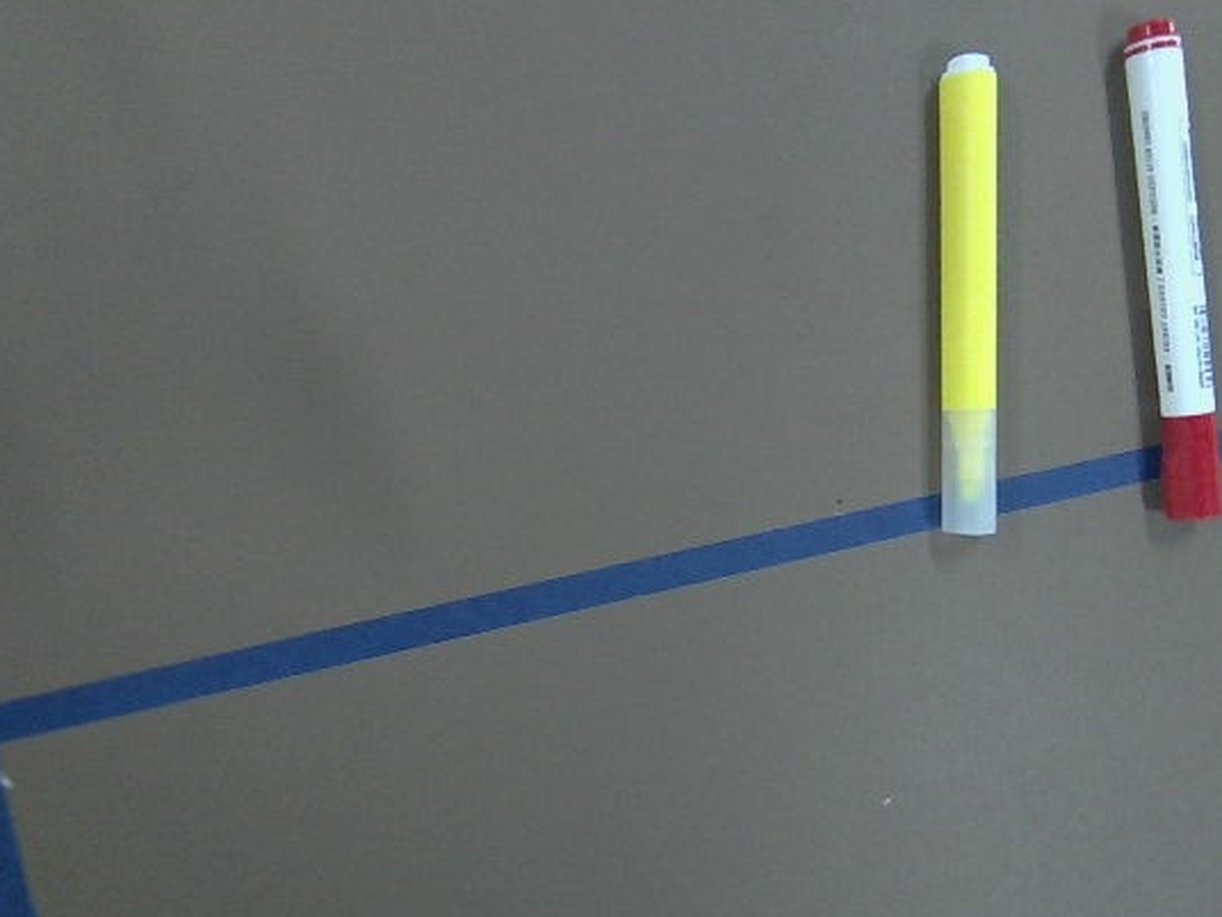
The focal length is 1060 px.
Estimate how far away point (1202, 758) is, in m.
0.326
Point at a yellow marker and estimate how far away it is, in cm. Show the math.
Position in the image: (970, 83)
Opposite edges: (967, 53), (967, 532)
Size in the image = 532 - 53 = 479 px
Real size ≈ 13.1 cm
Depth = focal length * real size / size in the image = 1060 * 13.1 / 479 = 29.0 cm
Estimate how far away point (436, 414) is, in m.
0.275
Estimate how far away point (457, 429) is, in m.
0.276
